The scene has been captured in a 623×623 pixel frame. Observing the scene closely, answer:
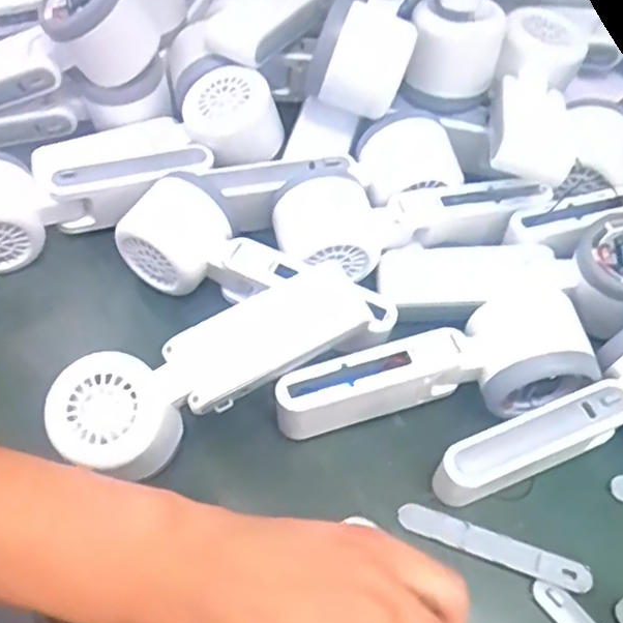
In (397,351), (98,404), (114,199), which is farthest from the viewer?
(114,199)

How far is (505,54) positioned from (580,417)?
0.24 metres

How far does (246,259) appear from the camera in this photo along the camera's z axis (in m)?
0.39

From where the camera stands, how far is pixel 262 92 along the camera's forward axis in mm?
435

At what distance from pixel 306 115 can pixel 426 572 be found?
0.31 metres

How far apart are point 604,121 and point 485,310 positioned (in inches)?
6.06

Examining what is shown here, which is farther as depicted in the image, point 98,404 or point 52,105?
point 52,105

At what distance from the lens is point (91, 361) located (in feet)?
1.07

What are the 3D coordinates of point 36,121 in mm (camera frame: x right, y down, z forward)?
(-179, -123, 446)

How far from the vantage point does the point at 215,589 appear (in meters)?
0.24

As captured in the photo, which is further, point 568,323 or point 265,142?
point 265,142

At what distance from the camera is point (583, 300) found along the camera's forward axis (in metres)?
0.40

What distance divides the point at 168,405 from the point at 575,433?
7.82 inches

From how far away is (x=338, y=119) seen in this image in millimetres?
474

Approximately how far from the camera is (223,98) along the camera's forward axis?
0.44m

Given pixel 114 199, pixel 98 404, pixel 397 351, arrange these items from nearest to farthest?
1. pixel 98 404
2. pixel 397 351
3. pixel 114 199

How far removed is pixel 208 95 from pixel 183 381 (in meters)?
0.20

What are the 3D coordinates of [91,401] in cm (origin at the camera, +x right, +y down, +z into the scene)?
(-10.5, 4.3, 32.2)

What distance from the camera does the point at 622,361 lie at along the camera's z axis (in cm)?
36.8

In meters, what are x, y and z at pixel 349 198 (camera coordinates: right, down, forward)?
(0.022, -0.066, 0.418)

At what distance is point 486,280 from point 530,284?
2.4cm

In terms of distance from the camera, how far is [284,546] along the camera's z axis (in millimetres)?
256
